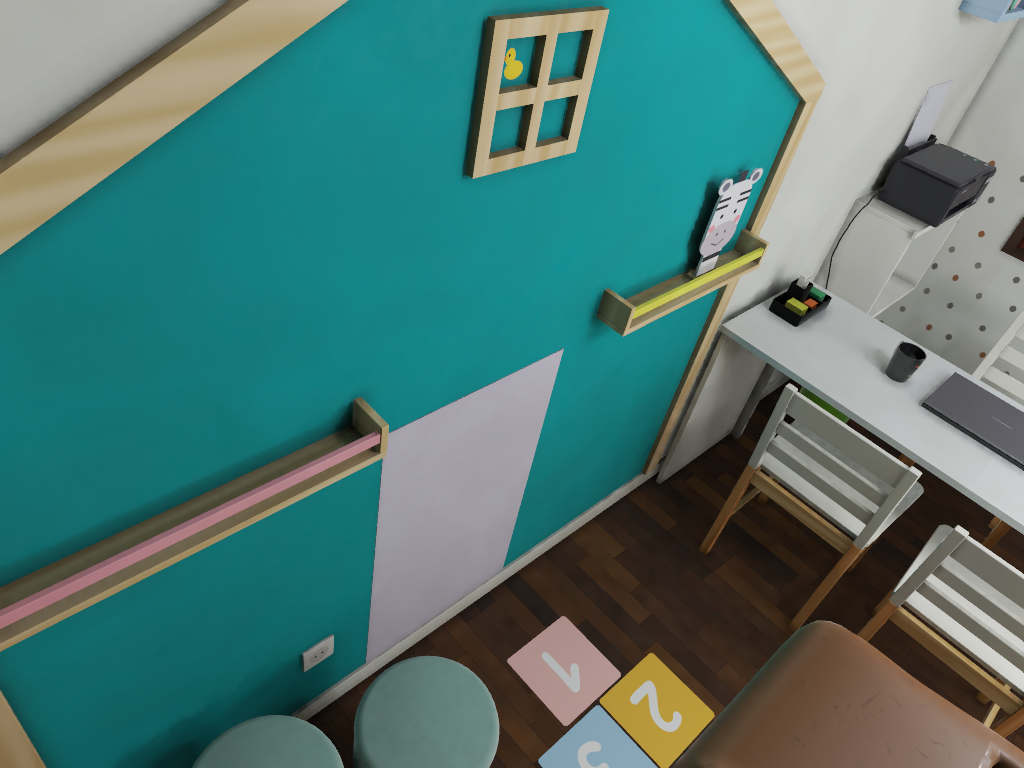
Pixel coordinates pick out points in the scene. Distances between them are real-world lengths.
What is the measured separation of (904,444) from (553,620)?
3.718ft

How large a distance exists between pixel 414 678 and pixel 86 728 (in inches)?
24.66

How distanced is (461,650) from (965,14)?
2455 millimetres

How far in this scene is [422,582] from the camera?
1.980 m

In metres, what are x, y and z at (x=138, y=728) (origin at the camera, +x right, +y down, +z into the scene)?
(-0.731, 0.674, 1.464)

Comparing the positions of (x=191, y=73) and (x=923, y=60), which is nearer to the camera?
(x=191, y=73)

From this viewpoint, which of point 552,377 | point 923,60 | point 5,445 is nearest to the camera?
point 5,445

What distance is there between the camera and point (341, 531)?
1.554 metres

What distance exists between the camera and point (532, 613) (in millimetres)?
2320

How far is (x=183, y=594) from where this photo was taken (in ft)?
4.311

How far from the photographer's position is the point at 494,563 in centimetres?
226.2

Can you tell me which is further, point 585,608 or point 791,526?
point 791,526

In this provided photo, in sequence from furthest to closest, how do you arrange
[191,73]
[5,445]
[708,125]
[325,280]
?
[708,125]
[325,280]
[5,445]
[191,73]

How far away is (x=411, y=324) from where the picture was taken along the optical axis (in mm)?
1310

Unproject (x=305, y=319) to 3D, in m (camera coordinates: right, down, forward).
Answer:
(-0.311, -0.097, 1.127)

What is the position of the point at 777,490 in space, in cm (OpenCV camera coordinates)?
(81.5, 32.7, 229.8)

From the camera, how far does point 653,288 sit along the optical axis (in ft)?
6.179

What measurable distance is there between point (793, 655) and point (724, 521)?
1926 mm

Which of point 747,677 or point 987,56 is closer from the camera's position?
point 747,677

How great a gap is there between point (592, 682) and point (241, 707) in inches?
38.79

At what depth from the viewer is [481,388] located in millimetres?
1601

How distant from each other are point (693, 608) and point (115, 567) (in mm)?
1865

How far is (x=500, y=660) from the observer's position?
2.185m
